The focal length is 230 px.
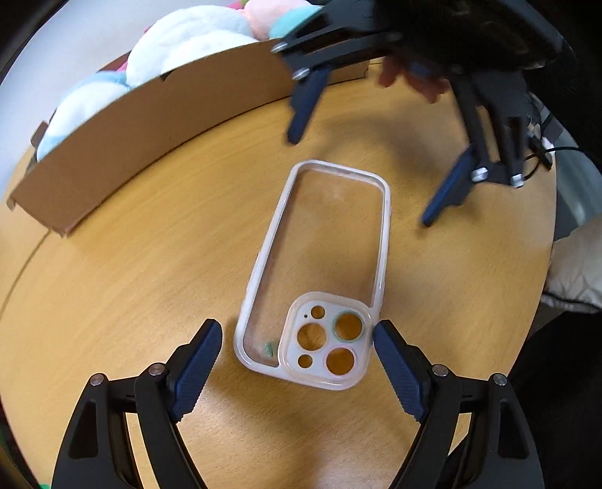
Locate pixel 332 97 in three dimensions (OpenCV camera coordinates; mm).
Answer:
(42, -190, 224)

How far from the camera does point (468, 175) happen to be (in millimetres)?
114

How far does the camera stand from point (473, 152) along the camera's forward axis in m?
0.105

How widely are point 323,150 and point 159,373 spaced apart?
200 millimetres

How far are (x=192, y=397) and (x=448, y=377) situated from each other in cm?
9.7

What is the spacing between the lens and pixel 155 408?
0.051 meters

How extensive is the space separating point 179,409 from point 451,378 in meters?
0.099

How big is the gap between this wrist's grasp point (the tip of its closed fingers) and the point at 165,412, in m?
0.090

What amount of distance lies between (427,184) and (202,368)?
0.222 meters

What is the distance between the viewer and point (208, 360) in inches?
3.61

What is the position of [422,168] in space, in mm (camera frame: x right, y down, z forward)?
(123, -87, 190)

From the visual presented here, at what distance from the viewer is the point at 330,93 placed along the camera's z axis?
229 mm

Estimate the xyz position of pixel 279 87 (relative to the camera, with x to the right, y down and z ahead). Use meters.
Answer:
(-0.018, -0.172, 0.187)

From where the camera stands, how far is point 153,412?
49 millimetres

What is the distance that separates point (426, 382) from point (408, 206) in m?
0.147

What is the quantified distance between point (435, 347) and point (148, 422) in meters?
0.169

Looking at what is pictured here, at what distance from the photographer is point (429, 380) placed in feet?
0.218

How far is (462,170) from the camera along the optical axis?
0.115 meters

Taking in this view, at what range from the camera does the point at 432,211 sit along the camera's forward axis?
137 mm
